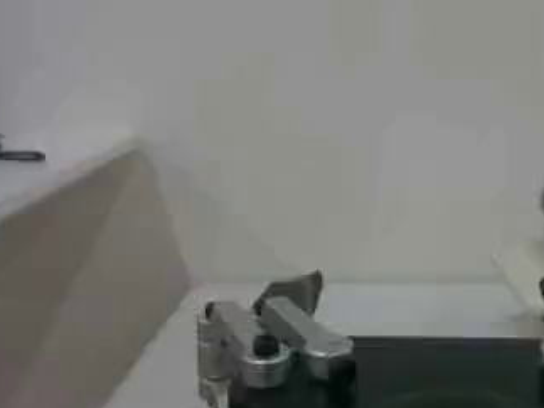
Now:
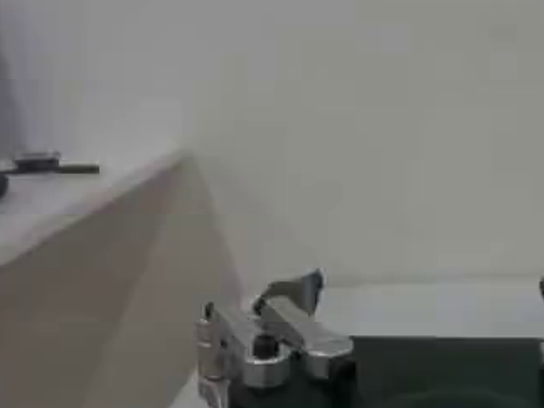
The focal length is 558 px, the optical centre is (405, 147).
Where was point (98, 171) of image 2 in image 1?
[43, 158]
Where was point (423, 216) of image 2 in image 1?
[376, 218]
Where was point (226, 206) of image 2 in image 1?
[177, 199]
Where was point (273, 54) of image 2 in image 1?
[233, 49]
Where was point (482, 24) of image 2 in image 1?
[444, 32]
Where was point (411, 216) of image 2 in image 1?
[364, 217]
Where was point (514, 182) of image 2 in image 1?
[467, 189]
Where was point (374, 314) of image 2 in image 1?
[322, 314]
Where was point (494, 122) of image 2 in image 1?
[450, 129]
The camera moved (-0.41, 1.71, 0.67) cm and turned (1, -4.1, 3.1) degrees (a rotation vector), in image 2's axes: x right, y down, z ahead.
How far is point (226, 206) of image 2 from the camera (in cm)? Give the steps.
Same point in image 1: (177, 199)
Lens distortion: small
Corrected for the turn = (177, 199) rotated by (-1, 4.1, -3.1) degrees = (225, 218)
Parallax in y = 218 - 206 = 12 px
Pixels from centre = 218 - 147 = 71 px
Depth = (focal length × move down - pixels from centre × move ahead) / parallax = (558 × 1.71 - 71 × 0.67) / 12 = (954.18 - 47.57) / 12 = 906.61 / 12 = 75.6 cm
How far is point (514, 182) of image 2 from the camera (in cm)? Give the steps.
Same point in image 1: (467, 189)
Lens distortion: small
Corrected for the turn = (467, 189) rotated by (-1, 4.1, -3.1) degrees = (510, 195)
Parallax in y = 195 - 182 = 13 px
Pixels from centre = 195 - 147 = 48 px
Depth = (focal length × move down - pixels from centre × move ahead) / parallax = (558 × 1.71 - 48 × 0.67) / 13 = (954.18 - 32.16) / 13 = 922.02 / 13 = 70.9 cm
